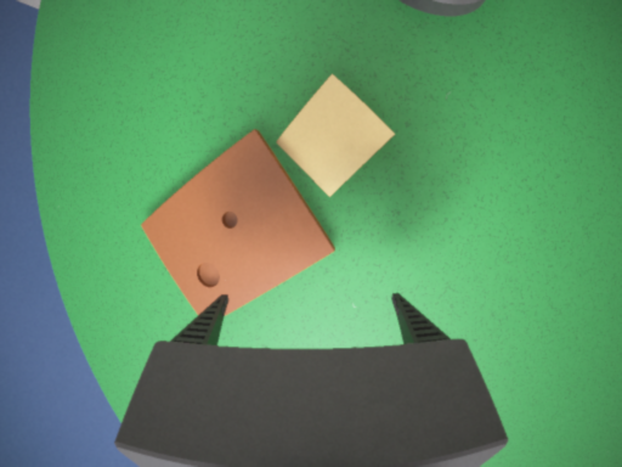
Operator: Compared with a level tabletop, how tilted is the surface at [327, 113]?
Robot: 22°
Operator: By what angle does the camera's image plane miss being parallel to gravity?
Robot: 77°
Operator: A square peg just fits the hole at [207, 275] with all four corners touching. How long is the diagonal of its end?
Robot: 2 centimetres
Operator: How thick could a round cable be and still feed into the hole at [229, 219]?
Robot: 1 centimetre
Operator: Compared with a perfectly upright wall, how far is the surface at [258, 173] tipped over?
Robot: 90°
